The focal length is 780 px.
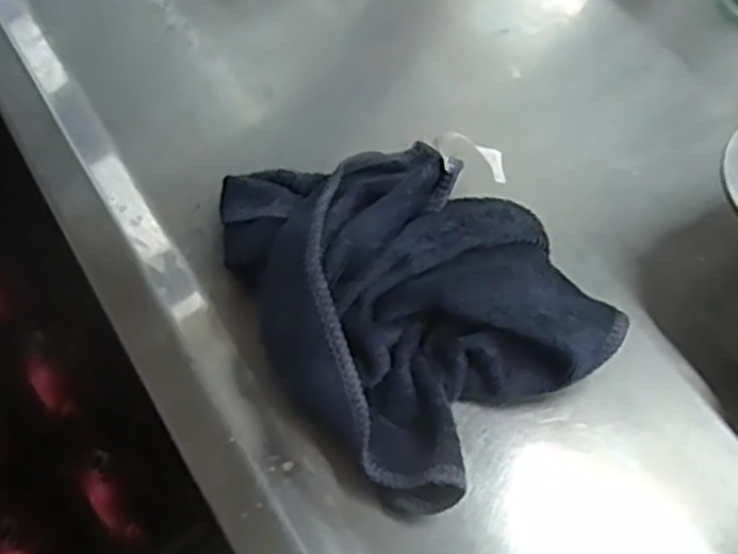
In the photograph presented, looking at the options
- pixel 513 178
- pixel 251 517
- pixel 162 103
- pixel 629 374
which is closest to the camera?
pixel 251 517

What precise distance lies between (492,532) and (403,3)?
1.491 feet

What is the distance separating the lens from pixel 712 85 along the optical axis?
1.513 feet

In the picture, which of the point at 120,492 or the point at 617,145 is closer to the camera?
the point at 617,145

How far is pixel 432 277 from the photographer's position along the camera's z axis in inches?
13.29

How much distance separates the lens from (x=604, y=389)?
13.98 inches

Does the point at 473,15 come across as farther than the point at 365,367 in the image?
Yes

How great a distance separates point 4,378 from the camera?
2.688 feet

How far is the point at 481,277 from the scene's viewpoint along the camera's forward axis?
332 millimetres

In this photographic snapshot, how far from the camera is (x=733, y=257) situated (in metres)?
0.391

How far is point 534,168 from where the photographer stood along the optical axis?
42.0cm

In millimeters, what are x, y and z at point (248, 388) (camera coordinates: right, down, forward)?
(-54, 50, 354)

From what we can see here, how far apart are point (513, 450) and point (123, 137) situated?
0.386 m

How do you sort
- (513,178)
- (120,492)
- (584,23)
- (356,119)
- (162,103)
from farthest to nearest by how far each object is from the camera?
(120,492), (356,119), (162,103), (584,23), (513,178)

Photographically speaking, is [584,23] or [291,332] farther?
[584,23]

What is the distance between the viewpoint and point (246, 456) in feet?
1.090

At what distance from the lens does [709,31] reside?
1.581 feet

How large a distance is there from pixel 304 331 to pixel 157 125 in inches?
12.86

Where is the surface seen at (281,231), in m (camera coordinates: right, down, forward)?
(-0.040, -0.020, 0.355)

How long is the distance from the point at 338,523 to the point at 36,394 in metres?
0.608

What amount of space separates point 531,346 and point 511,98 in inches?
6.85

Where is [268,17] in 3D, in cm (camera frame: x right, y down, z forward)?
(-7.5, -19.3, 58.5)

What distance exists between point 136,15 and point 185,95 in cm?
8.0
